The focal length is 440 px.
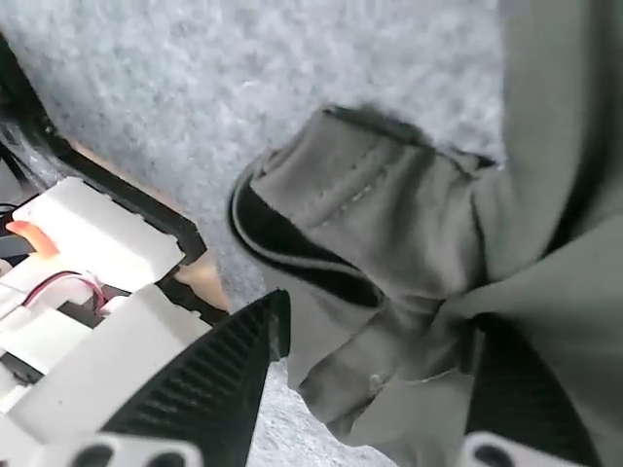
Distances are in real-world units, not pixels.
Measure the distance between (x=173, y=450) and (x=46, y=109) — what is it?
141 millimetres

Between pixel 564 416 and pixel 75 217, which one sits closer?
pixel 564 416

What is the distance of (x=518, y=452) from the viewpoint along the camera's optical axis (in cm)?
7.3

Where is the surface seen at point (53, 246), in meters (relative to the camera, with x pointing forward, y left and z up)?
(0.199, 0.113, -0.008)

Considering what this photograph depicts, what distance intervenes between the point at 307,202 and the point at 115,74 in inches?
2.77

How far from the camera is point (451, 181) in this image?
10.0 cm

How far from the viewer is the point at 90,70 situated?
136 millimetres

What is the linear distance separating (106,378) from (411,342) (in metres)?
0.111

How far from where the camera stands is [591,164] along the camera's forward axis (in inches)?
3.20

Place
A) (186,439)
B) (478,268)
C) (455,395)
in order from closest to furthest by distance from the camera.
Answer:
1. (186,439)
2. (478,268)
3. (455,395)

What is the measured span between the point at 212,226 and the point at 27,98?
8.7cm

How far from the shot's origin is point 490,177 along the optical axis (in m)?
0.095

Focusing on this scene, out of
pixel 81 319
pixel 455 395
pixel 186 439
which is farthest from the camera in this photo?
pixel 81 319

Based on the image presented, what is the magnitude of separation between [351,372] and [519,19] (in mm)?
132

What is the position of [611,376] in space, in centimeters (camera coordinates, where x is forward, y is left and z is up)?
(10.6, -7.3, -3.5)

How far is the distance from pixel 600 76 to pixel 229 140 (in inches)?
3.39

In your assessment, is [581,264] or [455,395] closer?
[581,264]

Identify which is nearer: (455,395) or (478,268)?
(478,268)

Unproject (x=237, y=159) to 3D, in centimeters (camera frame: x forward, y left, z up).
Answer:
(12.7, 2.0, 2.0)

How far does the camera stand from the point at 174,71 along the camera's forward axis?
0.117 meters

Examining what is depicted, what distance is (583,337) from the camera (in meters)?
0.103

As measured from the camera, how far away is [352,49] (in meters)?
0.090

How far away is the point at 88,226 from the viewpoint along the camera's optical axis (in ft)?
0.567
